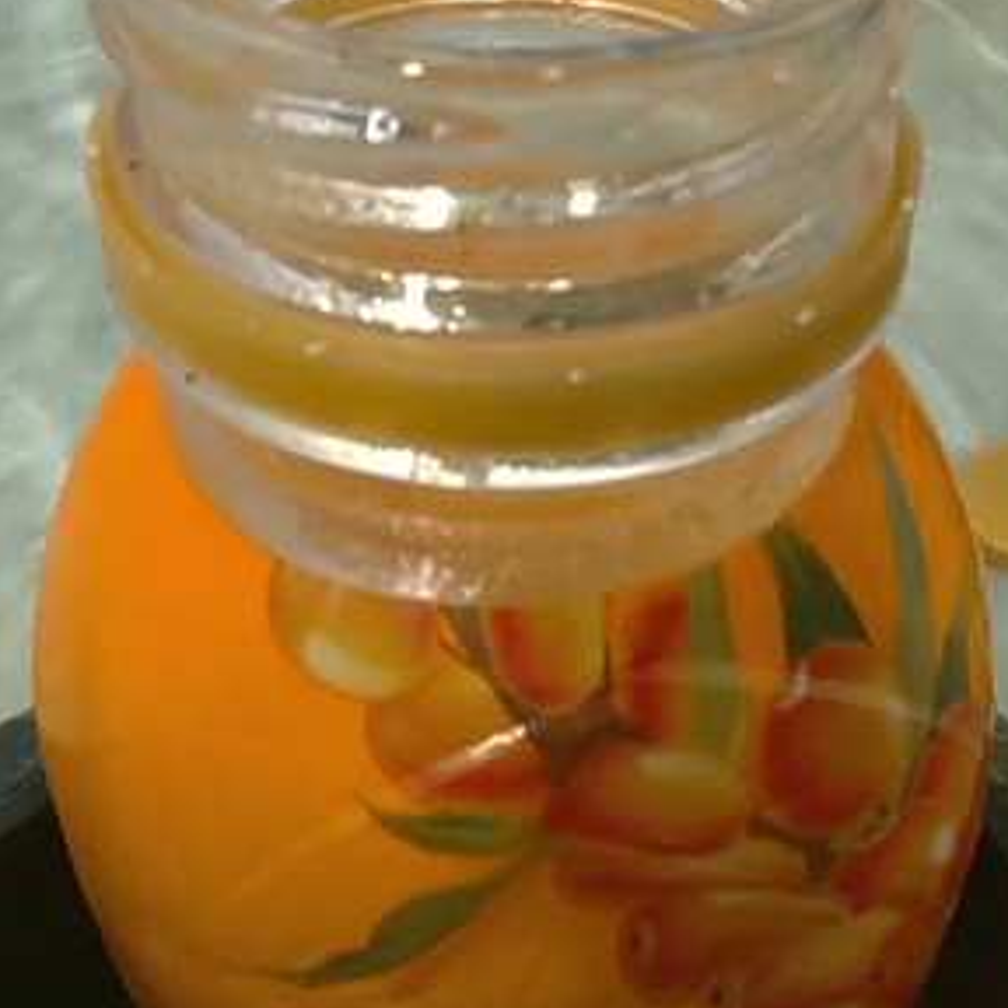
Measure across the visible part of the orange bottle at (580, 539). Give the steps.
True size: about 5.3 cm
Edges: (50, 539), (967, 539)
Apparent size = 967 - 50 = 917 px
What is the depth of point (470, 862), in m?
0.067
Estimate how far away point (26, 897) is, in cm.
9.0
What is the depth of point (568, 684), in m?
0.063
